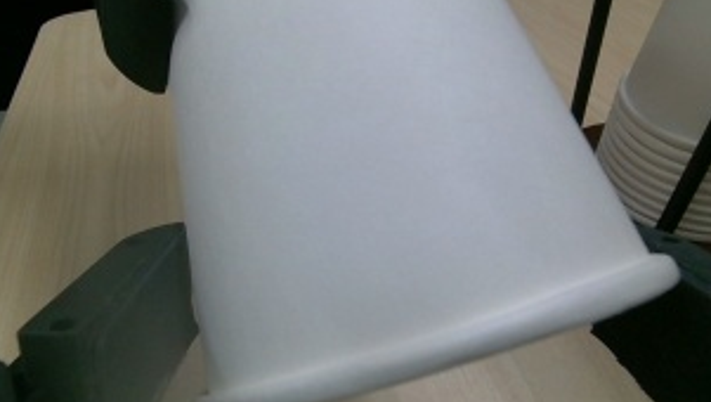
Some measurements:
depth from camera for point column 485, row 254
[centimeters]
5.4 cm.
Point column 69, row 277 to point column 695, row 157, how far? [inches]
10.2 in.
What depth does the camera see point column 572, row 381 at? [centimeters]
18.1 cm.
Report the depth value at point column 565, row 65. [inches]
13.8 in.
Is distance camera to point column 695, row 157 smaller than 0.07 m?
No.
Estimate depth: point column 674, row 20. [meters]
0.187 m.
